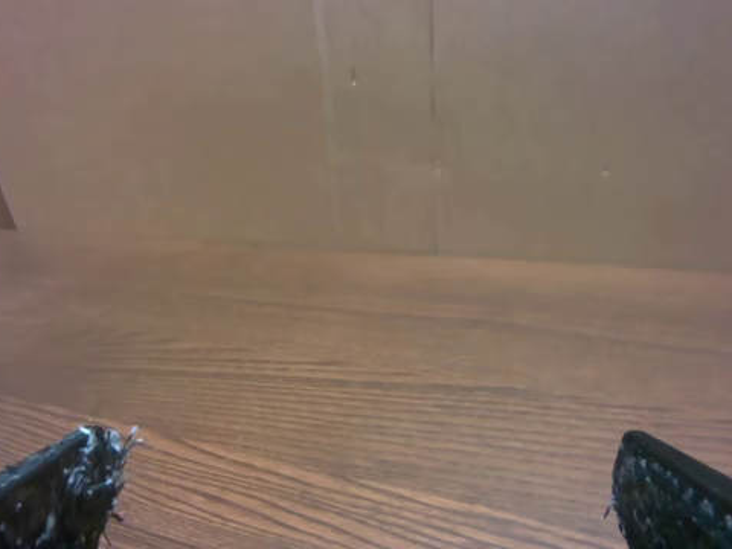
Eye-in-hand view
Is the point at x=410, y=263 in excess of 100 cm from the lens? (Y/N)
N
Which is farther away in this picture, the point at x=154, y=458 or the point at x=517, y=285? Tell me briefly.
The more distant is the point at x=517, y=285.
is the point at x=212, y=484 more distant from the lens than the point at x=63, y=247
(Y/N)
N
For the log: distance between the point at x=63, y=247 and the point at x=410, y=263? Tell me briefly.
58.8 cm
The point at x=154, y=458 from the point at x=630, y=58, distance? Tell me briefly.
Roughly 56.9 cm in a straight line.
